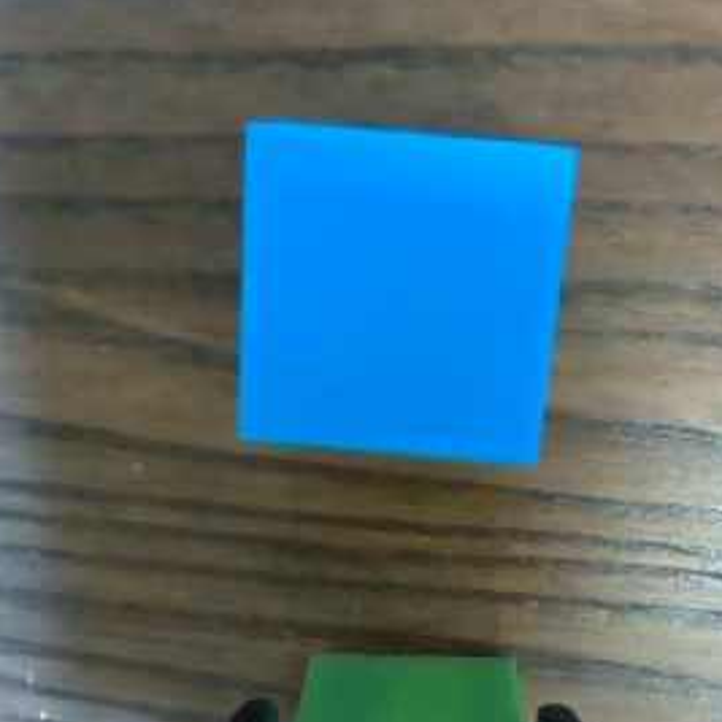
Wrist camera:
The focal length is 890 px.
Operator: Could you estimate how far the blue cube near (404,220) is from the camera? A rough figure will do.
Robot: I'd say 7 cm.
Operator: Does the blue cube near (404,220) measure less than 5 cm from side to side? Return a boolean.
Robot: True
